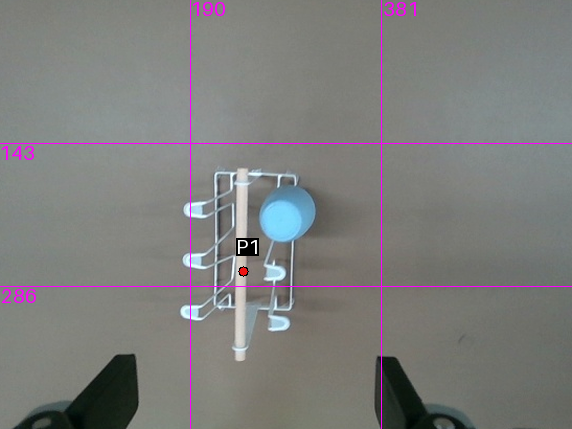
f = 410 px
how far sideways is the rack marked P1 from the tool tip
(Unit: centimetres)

3.9 centimeters left

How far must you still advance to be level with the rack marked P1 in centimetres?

about 34.6 centimeters

